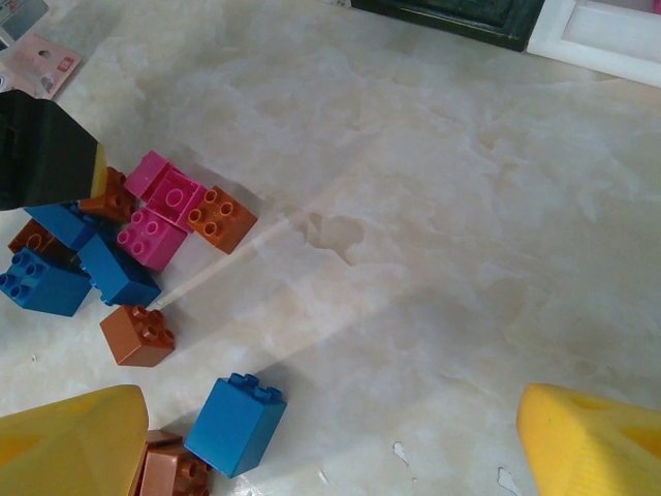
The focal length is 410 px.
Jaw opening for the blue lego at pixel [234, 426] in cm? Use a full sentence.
The breadth of the blue lego at pixel [234, 426] is about 4.1 cm.
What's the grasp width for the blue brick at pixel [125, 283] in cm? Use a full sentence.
The width across the blue brick at pixel [125, 283] works out to 3.0 cm.
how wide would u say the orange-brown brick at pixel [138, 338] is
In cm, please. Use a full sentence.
The orange-brown brick at pixel [138, 338] is roughly 3.5 cm across.
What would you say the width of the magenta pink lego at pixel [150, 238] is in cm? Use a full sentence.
The breadth of the magenta pink lego at pixel [150, 238] is about 3.6 cm.
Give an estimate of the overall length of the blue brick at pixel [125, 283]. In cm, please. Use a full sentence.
At its longest, the blue brick at pixel [125, 283] measures roughly 5.5 cm.
